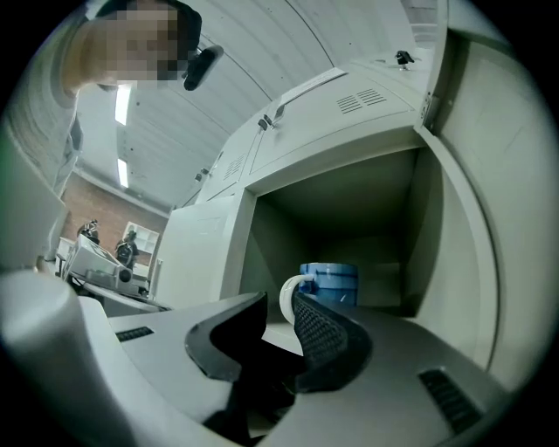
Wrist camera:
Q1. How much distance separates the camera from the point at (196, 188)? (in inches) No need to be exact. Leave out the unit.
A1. 104

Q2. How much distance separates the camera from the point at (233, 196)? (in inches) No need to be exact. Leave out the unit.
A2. 9

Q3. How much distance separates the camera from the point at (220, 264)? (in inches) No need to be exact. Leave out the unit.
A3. 7

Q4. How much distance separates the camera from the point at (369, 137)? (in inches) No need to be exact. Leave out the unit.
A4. 4

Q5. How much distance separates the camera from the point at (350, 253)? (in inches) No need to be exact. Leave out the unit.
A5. 17

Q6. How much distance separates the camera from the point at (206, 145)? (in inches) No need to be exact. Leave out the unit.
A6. 67

